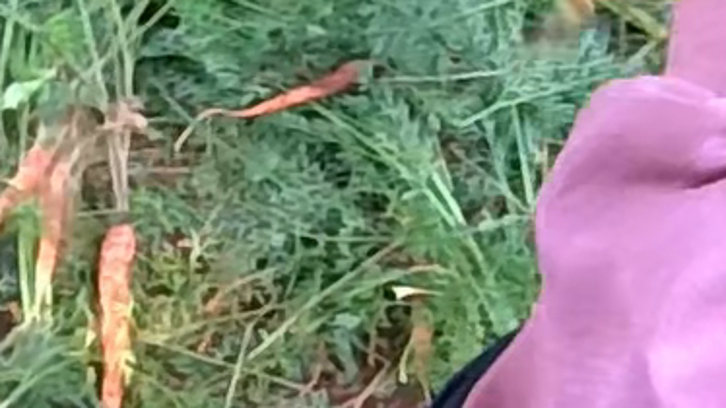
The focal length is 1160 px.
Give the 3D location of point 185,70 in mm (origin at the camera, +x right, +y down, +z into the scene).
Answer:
(-126, -94, 815)

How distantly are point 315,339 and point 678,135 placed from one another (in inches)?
18.52

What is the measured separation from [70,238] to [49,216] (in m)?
0.021

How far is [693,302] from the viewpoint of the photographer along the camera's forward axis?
34.8 cm

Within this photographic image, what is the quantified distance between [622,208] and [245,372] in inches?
18.25

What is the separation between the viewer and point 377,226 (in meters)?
0.771

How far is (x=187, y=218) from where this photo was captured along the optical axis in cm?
80.8

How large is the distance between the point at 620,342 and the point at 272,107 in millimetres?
477

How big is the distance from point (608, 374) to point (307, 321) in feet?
1.414

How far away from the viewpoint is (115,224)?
0.794 metres

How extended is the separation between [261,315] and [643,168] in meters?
0.464

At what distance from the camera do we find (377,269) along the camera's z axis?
0.777 meters

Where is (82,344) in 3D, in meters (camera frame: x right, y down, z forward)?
(-0.186, 0.093, 0.761)

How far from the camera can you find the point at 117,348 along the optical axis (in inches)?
30.16

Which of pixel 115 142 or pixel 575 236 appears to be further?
pixel 115 142

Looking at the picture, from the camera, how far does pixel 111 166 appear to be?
795mm

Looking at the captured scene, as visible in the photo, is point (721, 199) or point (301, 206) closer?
point (721, 199)

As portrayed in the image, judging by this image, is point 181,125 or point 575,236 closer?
point 575,236

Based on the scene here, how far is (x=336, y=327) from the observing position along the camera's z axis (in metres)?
0.783

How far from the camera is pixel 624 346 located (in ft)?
1.163

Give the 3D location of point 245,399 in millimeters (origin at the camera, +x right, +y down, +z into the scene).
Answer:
(-80, 132, 787)
